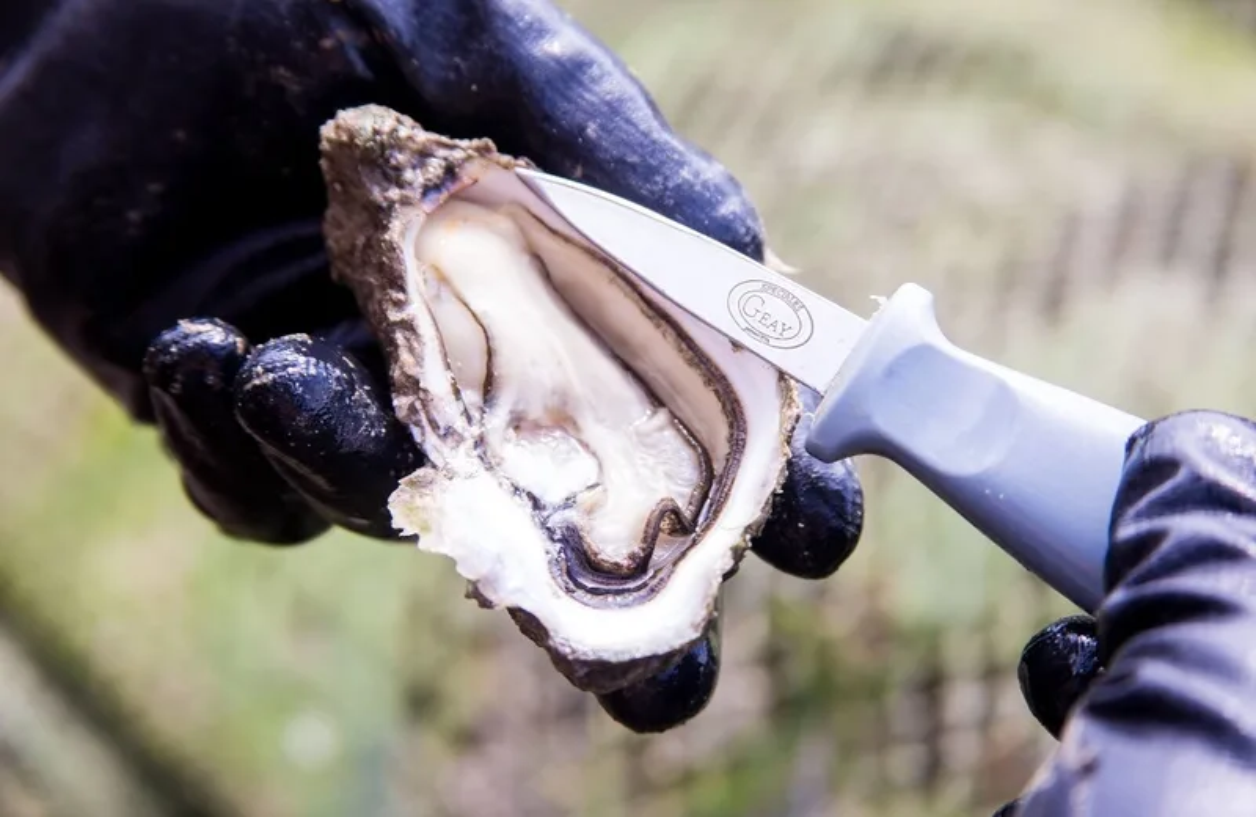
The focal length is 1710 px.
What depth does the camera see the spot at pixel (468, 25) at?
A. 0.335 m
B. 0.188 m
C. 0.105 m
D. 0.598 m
A. 0.335 m
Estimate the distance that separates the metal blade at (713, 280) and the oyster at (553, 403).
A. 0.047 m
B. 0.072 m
A. 0.047 m
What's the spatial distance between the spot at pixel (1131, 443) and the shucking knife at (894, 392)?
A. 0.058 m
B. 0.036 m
B. 0.036 m
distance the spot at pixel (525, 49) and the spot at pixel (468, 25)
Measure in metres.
0.013 m
